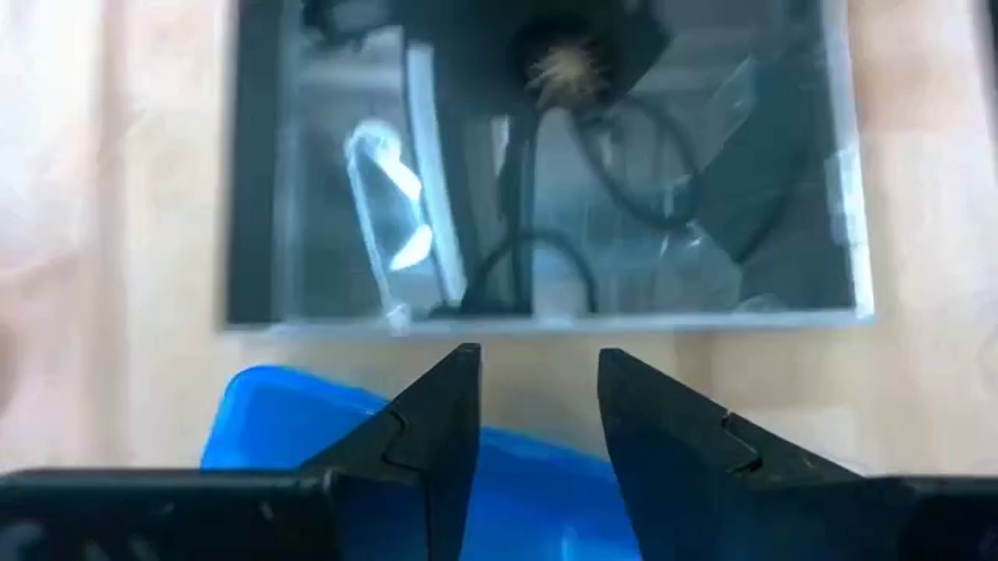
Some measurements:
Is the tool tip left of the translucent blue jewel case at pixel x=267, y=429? no
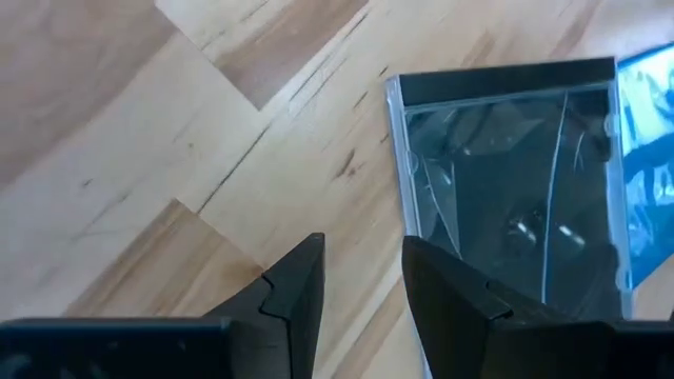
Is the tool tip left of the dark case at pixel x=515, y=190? yes
